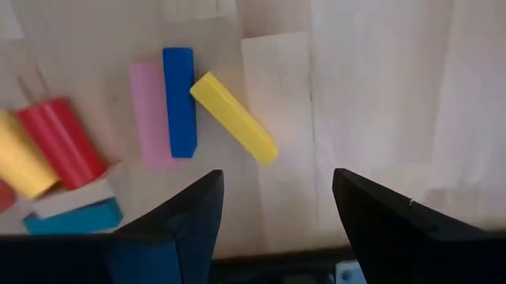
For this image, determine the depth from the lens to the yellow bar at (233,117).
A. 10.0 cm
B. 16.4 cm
B
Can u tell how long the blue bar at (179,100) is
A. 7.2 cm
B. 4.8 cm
A
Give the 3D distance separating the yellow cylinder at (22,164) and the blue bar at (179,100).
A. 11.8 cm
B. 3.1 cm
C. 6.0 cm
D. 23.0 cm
A
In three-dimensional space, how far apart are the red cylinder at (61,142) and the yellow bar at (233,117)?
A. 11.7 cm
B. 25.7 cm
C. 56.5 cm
A
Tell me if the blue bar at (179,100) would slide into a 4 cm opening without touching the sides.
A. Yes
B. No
A
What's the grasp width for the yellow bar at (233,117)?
1.7 cm
